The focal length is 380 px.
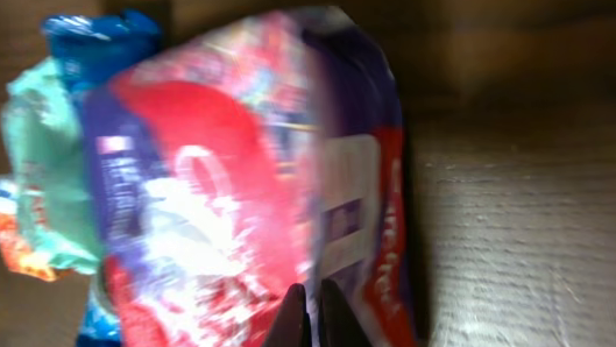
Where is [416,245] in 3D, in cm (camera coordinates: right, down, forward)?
(4.0, 2.7, 14.1)

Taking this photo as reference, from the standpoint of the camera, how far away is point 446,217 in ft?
0.44

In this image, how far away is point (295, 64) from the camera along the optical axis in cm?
9.3

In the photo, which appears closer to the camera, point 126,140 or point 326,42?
point 326,42

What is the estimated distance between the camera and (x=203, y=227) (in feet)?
0.37

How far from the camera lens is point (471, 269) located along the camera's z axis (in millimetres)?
133

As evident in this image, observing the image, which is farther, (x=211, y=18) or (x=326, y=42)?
(x=211, y=18)

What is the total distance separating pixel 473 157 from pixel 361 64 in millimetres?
50

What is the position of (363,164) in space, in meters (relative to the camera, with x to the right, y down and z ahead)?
(0.016, -0.002, 0.107)

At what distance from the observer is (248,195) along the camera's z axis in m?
0.10

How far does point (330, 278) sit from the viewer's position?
0.10 metres

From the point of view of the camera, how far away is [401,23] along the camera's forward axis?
0.423 feet

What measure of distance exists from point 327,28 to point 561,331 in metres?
0.12

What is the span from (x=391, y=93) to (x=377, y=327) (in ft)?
0.24

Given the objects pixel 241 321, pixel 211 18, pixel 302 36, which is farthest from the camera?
pixel 211 18

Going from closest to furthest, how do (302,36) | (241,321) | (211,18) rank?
(302,36), (241,321), (211,18)

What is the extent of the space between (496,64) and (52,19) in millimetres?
198

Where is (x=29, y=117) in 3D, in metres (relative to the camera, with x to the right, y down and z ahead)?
(-0.150, -0.030, 0.199)

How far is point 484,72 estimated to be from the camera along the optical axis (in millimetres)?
119

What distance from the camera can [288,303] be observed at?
0.08 metres

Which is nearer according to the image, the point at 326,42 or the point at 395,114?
the point at 326,42

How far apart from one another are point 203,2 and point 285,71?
100 millimetres

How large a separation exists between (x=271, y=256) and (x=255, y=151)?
2.9cm
